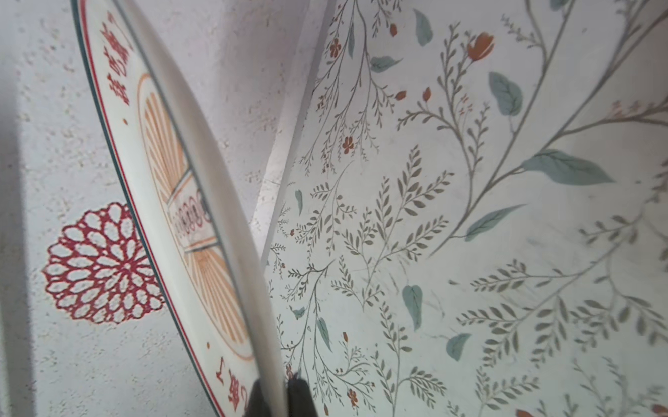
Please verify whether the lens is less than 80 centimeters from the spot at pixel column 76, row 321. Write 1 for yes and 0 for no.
1
